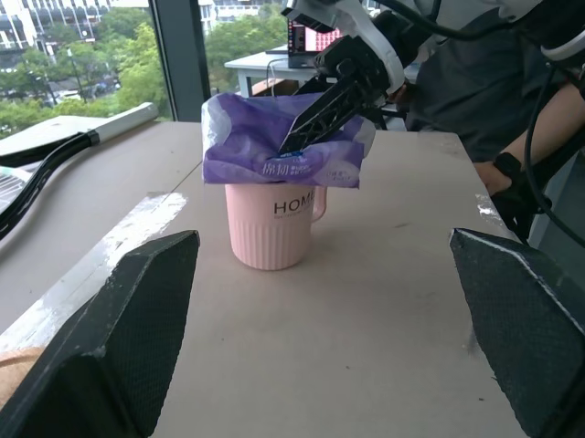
sensor-to-upright mug near (x=273, y=226) distance: 29.6 cm
point (x=37, y=174) depth value: 44.4 cm
farther object (point (x=252, y=193) | point (x=39, y=255)): point (x=39, y=255)
point (x=514, y=257) distance to camera: 7.4 cm
true distance the upright mug near (x=273, y=226) to point (x=453, y=237): 20.4 cm
point (x=278, y=370) camera depth: 23.8 cm
point (x=453, y=237) depth: 10.1 cm
point (x=37, y=174) to point (x=278, y=370) straight line: 40.4 cm
